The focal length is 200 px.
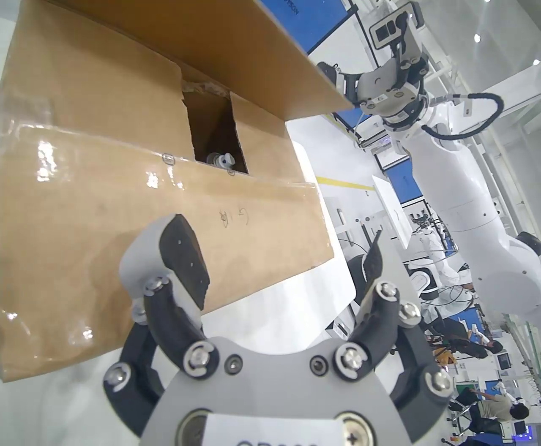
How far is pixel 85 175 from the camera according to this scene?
0.104 metres

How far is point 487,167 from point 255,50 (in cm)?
668.0

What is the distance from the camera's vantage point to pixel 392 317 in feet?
0.240

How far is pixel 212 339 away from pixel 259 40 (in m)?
0.226

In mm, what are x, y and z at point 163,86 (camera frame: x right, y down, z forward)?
(-99, -123, 174)

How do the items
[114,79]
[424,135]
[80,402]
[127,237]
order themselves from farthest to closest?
[424,135] → [80,402] → [114,79] → [127,237]

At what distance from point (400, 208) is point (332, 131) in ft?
8.050

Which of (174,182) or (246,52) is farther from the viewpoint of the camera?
(246,52)

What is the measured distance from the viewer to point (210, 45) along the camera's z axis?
0.581ft

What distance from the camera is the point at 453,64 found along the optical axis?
13.169 ft

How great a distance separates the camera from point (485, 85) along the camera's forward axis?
3.779m

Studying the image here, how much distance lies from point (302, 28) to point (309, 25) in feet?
0.302

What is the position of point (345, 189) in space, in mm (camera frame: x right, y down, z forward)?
(1117, -532, 3158)

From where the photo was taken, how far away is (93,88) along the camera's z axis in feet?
0.421

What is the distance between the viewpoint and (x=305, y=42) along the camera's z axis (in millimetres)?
2469

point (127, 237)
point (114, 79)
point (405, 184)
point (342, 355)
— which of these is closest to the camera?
point (342, 355)

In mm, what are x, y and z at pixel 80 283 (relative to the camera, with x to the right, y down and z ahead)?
(-94, 29, 92)

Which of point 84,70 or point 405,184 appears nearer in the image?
point 84,70

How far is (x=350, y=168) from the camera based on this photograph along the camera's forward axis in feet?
12.343

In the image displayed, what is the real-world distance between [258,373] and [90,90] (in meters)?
0.193

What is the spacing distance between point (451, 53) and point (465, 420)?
24.150ft

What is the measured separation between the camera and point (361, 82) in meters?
0.266

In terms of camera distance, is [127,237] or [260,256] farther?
[260,256]
